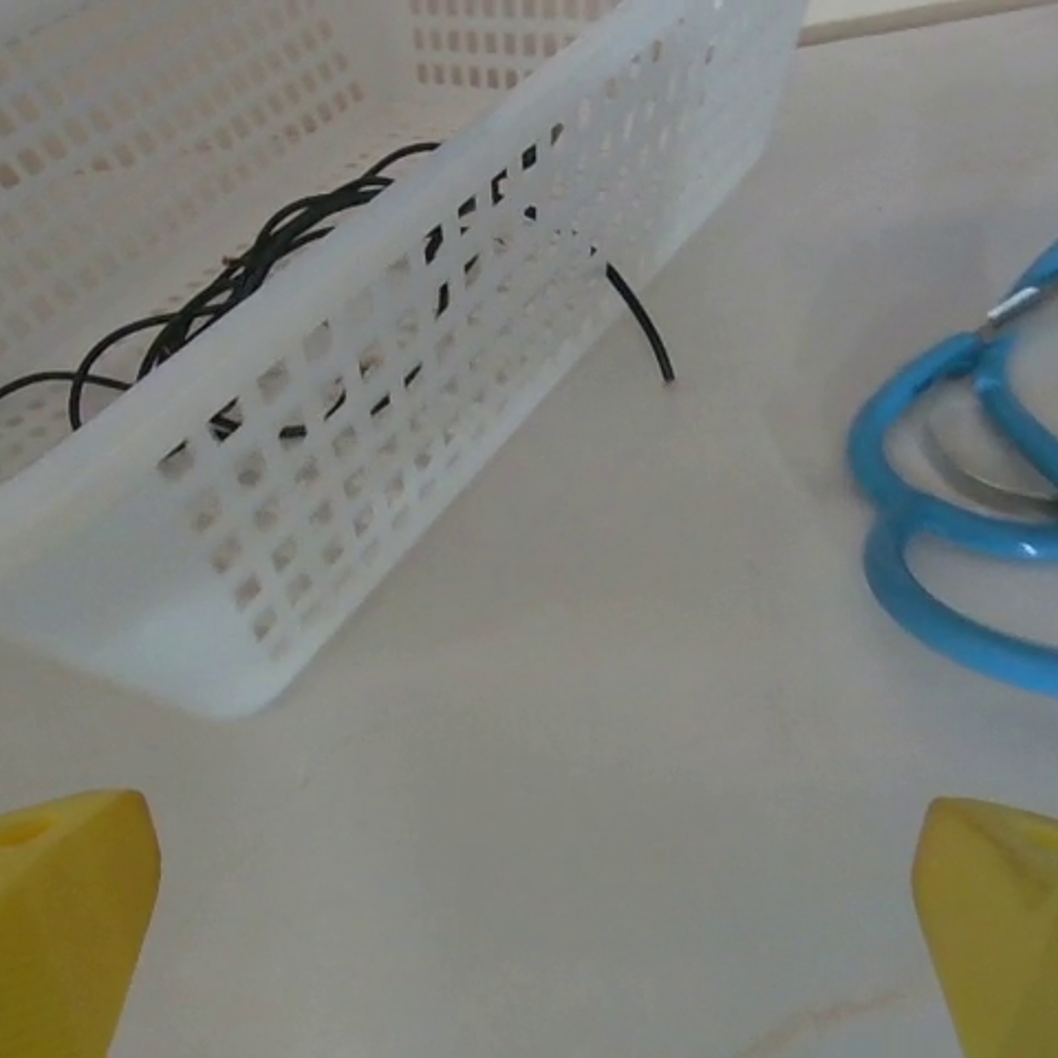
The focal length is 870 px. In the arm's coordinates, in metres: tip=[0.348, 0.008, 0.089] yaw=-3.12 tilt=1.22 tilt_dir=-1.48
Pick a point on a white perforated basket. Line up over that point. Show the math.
White perforated basket: at (47, 166)
Where the gripper would land: (615, 1015)
Error right in the image ~ -0.187 m
Error up in the image ~ 0.273 m
Image right, in the arm's axes = (cos(yaw), sin(yaw)) = (cos(-3.12), sin(-3.12)) = (-1.000, -0.022)
Image up, in the arm's axes = (-sin(yaw), cos(yaw)) = (0.022, -1.000)
Move = error right * image right + error up * image up = -0.187 * (-1.000, -0.022) + 0.273 * (0.022, -1.000) = (0.193, -0.269) m
Goal = tip + move = (0.348, 0.008) + (0.193, -0.269) = (0.541, -0.261) m
Distance to move = sqrt(0.193**2 + (-0.269)**2) = 0.331 m
Lined up before the move (within 0.02 m)? 0.331 >= 0.02, so no
